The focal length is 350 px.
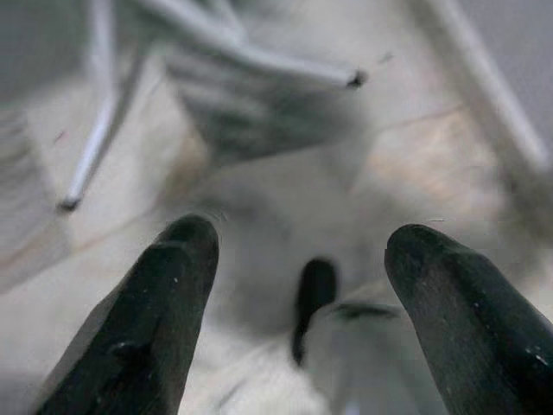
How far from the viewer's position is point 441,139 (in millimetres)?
670

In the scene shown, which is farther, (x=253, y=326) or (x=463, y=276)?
(x=253, y=326)

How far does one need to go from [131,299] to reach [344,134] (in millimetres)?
672

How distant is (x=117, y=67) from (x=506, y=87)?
0.723 meters

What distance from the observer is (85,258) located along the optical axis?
64.6 centimetres

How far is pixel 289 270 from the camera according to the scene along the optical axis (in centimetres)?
62.9

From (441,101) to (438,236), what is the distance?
27.92 inches

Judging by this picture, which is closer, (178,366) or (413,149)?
(178,366)

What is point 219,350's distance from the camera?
0.616 meters

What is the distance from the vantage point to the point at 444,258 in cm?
7.6

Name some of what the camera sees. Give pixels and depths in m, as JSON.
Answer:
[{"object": "floor", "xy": [415, 165], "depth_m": 0.657}]

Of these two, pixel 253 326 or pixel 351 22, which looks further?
pixel 351 22

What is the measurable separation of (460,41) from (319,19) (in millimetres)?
301

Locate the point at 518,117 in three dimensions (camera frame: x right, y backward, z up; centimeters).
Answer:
(40.1, -58.8, 15.2)

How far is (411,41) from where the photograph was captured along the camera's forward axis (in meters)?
0.757

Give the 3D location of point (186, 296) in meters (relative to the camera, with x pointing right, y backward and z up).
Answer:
(-0.019, -0.072, -0.018)

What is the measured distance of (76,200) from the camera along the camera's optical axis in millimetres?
636

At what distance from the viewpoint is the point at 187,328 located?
2.89 inches
